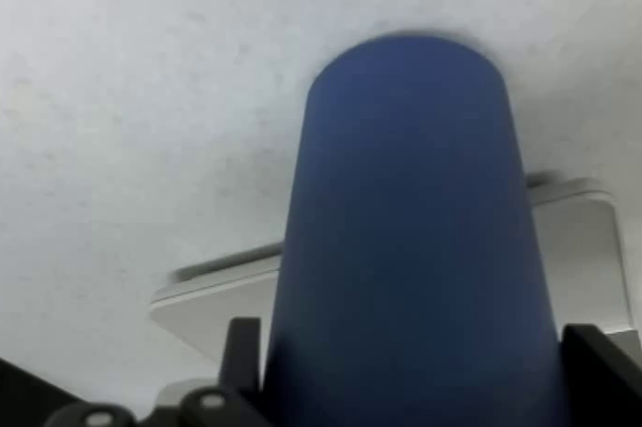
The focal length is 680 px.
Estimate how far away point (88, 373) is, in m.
0.39
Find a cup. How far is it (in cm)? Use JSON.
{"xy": [404, 219], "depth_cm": 14.9}
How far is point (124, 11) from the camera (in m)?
0.18
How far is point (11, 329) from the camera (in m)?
0.35
